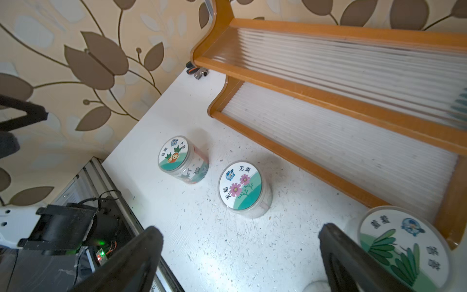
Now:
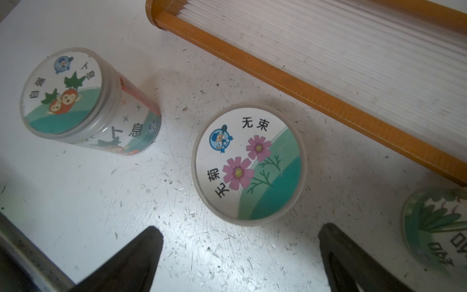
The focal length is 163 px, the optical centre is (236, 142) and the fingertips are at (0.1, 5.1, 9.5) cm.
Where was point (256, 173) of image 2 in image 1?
[242, 190]
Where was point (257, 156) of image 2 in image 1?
[244, 182]
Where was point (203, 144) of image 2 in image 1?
[223, 177]
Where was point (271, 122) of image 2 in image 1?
[251, 168]
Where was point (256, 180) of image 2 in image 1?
[242, 193]
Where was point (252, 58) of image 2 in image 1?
[256, 134]
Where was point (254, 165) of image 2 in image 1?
[242, 186]
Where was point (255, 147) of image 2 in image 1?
[243, 179]
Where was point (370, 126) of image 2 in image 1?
[319, 173]
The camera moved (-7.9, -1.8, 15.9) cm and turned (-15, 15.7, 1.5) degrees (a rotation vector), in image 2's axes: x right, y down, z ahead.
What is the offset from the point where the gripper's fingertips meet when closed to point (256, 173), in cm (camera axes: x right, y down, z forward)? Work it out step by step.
Same point in image 1: (242, 190)
Lens distortion: small
Corrected for the turn = (242, 190) rotated by (15, -15.7, -1.5) degrees = (198, 147)
Shift in x = 198 - 256 = -58 px
Pixels from centre = 198 - 236 = -38 px
Depth = (focal length * move right - pixels from centre * move ahead) / shift = (163 * (-7.9) - (-38) * 15.9) / (-58) = (-1287.7 - (-604.2)) / (-58) = -683.5 / (-58) = 11.8 cm
Right of the camera ~ 1.4 cm
Down from the camera ~ 2.1 cm
Offset = (right, down, depth) - fingertips = (1.4, 2.1, 11.8) - (0.1, 5.1, 9.5) = (1.3, -3.0, 2.3) cm
Would the fingertips close on that exact spot? no
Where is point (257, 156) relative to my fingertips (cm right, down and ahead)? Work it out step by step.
Same point in image 1: (244, 182)
Lens distortion: small
Corrected for the turn = (244, 182) rotated by (15, -15.7, -1.5) degrees = (199, 139)
Shift in x = 199 - 257 = -58 px
Pixels from centre = 199 - 236 = -37 px
Depth = (focal length * move right - pixels from centre * move ahead) / shift = (163 * (-7.9) - (-37) * 15.9) / (-58) = (-1287.7 - (-588.3)) / (-58) = -699.4 / (-58) = 12.1 cm
Right of the camera ~ 1.5 cm
Down from the camera ~ 0.9 cm
Offset = (right, down, depth) - fingertips = (1.5, 0.9, 12.1) - (0.1, 5.1, 9.5) = (1.4, -4.2, 2.6) cm
Would the fingertips close on that exact spot? no
